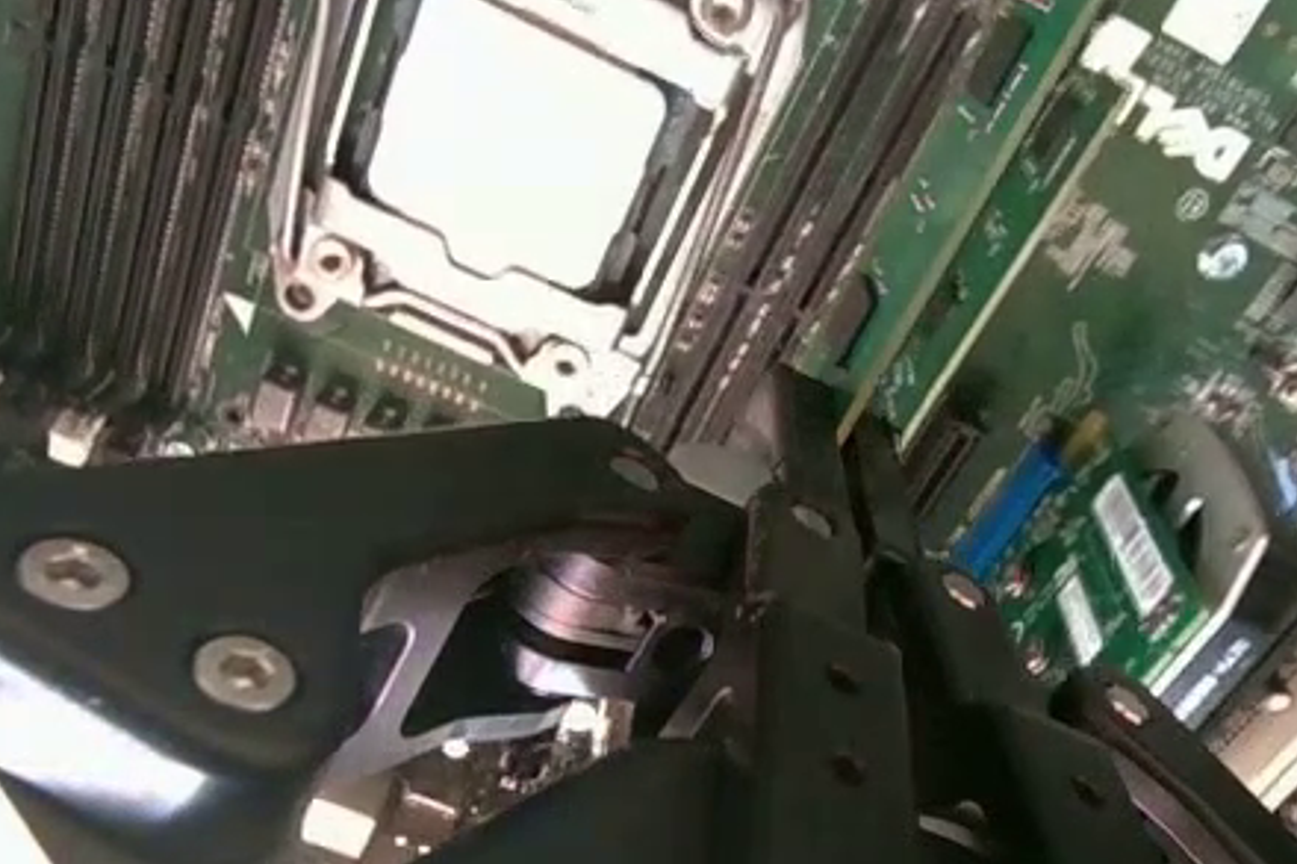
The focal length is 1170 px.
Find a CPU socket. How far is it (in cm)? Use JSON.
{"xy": [564, 75], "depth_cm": 19.1}
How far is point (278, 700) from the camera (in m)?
0.073
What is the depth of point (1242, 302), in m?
0.213
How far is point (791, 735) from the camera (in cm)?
8.6
